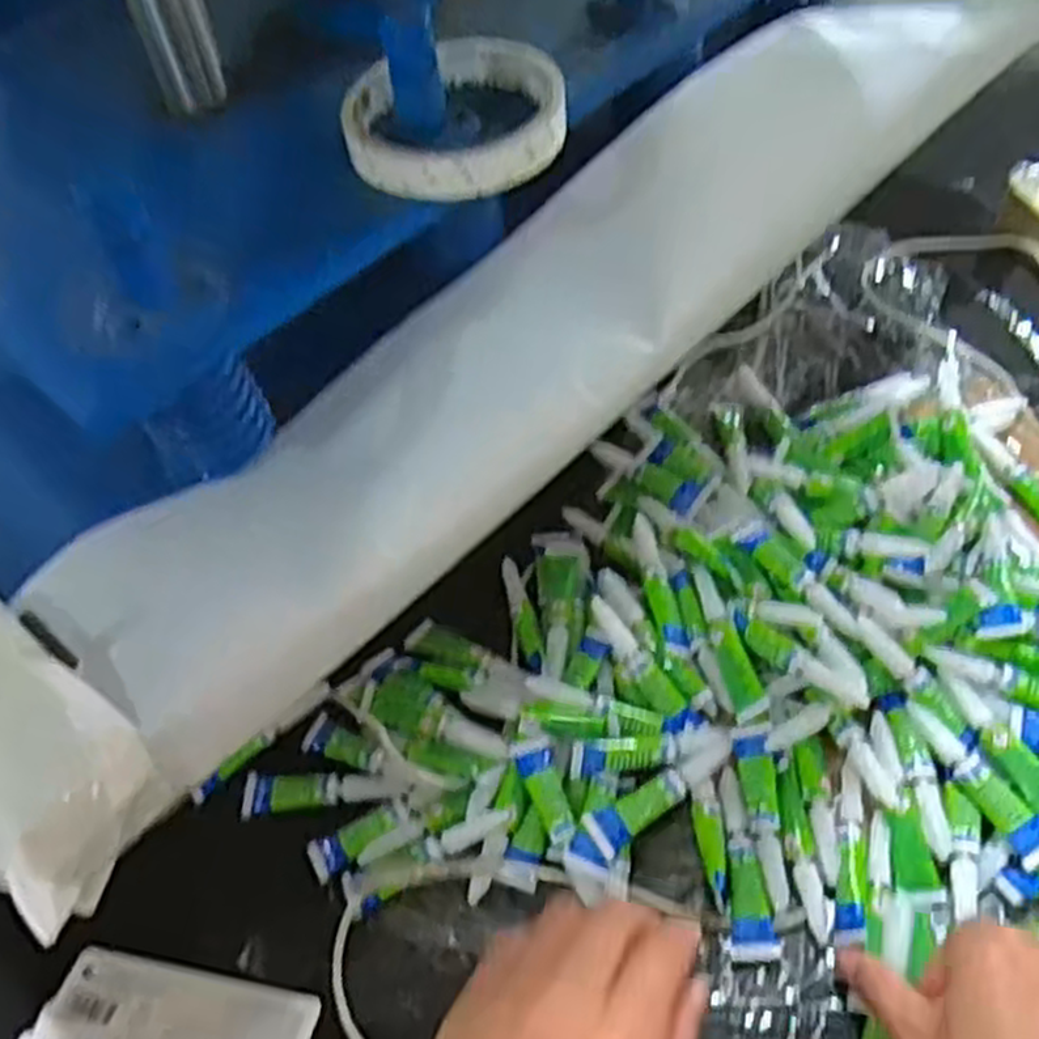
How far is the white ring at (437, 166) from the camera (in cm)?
41.4
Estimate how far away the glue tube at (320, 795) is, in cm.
48.8
